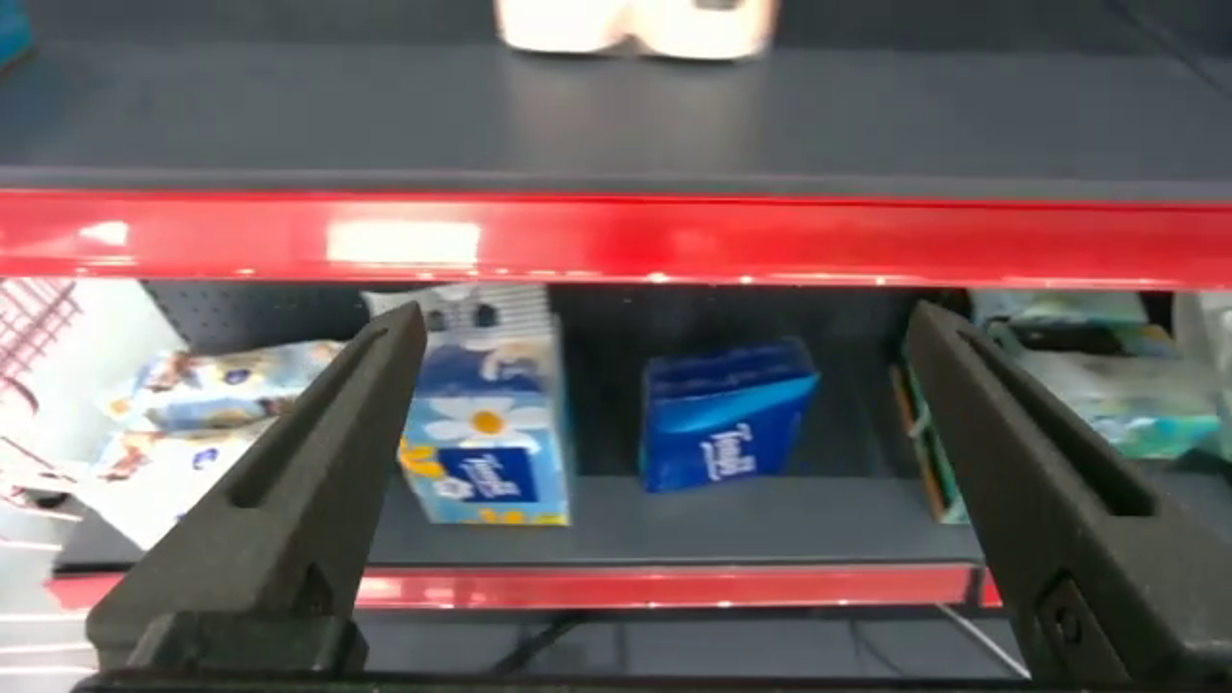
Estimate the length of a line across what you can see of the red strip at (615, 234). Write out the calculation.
Real span ~ 3.7 cm
Edge pixels: (615, 281), (616, 196)
Apparent span = sqrt((616 - 615)**2 + (281 - 196)**2) = 85 px
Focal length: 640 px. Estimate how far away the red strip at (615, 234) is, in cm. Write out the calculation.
Distance from the camera = focal length * real span / apparent span = 640 * 3.7 / 85 = 27.9 cm
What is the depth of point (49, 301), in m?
0.653
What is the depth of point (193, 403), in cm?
61.4
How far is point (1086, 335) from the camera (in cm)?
52.0
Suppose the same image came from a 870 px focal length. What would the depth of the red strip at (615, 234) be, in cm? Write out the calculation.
Distance from the camera = focal length * real span / apparent span = 870 * 3.7 / 85 = 37.9 cm
